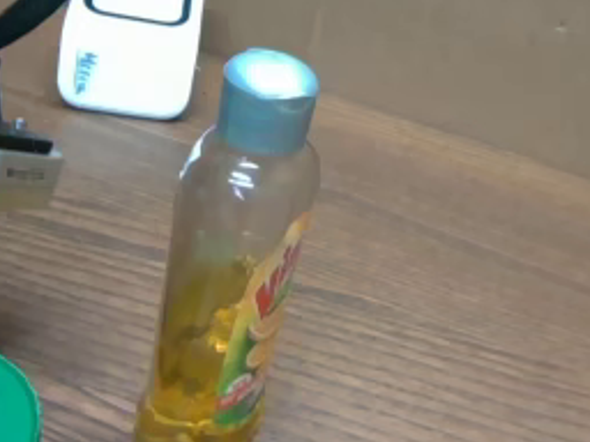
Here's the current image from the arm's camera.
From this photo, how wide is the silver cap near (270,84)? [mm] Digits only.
28

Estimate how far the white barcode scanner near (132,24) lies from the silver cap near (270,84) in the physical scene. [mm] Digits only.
310

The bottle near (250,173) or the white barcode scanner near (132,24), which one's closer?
bottle

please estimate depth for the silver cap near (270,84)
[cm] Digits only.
23.4

